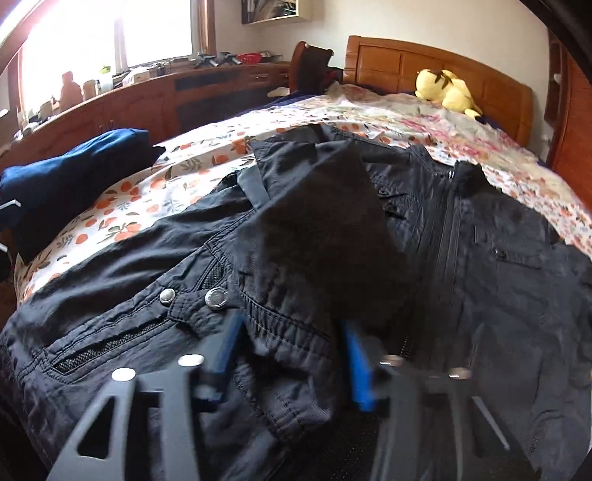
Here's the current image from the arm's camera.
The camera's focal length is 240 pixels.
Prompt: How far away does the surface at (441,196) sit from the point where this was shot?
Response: Around 28.3 centimetres

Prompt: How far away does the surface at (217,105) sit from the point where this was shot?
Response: Around 113.3 centimetres

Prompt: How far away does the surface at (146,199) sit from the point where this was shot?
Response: Around 27.9 centimetres

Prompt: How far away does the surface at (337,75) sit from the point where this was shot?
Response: Around 133.1 centimetres

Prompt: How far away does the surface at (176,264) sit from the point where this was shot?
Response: Around 17.3 centimetres

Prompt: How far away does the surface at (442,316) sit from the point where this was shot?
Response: Around 14.3 centimetres

